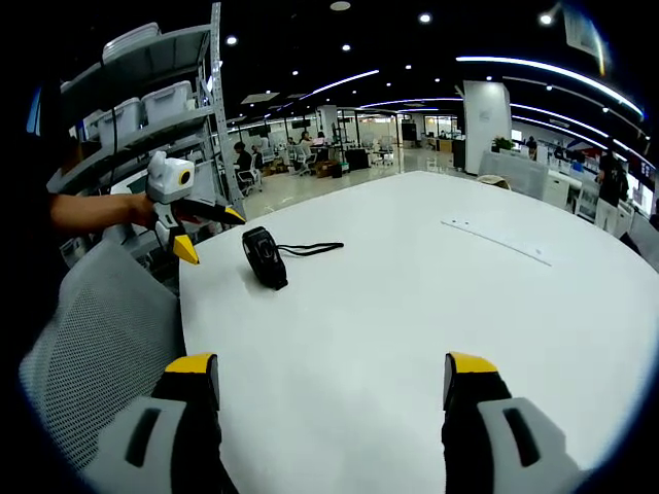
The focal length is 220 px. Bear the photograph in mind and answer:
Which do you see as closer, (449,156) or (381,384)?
(381,384)

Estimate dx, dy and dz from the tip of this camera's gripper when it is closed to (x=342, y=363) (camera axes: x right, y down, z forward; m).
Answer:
(0.006, 0.055, 0.089)

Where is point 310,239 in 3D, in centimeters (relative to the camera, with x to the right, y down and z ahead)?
(-5.1, -3.6, 48.0)

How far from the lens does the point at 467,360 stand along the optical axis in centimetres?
8.7

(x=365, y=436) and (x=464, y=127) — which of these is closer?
(x=365, y=436)

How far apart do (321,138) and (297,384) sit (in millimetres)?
5810

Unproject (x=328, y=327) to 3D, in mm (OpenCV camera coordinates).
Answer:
(-5, 91, 262)

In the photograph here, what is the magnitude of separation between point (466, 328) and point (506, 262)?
0.654 feet

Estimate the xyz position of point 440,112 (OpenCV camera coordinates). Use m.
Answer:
(3.161, -4.224, 4.860)

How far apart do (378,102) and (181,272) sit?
702.4 centimetres

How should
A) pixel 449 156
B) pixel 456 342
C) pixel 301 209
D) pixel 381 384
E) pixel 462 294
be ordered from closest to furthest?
pixel 381 384
pixel 456 342
pixel 462 294
pixel 301 209
pixel 449 156

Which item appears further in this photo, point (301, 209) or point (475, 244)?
point (301, 209)

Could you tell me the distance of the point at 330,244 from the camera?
0.44 m

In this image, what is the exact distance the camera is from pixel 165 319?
0.900 feet

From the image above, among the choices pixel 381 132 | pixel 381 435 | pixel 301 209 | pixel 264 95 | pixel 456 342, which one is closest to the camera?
pixel 381 435

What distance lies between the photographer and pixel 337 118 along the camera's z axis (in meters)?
5.51

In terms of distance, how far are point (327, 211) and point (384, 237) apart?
0.23 m

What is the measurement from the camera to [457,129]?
4573 millimetres

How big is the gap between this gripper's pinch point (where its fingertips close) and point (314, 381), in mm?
104

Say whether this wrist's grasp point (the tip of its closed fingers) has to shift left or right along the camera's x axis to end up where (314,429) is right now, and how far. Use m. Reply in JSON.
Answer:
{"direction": "left", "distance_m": 0.021}

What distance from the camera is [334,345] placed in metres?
0.24

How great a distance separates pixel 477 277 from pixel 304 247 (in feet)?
1.08

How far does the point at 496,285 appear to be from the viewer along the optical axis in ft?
0.90

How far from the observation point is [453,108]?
174.56 inches

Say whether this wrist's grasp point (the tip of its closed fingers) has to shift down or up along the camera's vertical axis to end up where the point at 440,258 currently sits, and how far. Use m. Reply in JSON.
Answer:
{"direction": "up", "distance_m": 0.056}

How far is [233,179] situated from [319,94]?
236.68 inches

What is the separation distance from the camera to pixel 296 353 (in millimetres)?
232
